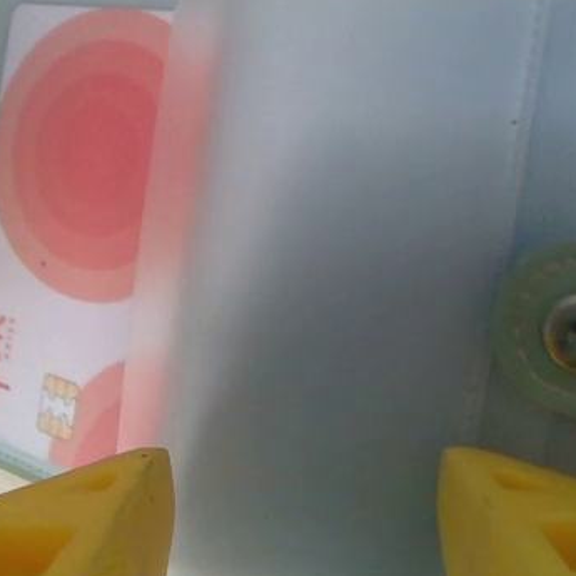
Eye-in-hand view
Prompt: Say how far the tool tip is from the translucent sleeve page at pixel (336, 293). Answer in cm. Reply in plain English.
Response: roughly 2.7 cm

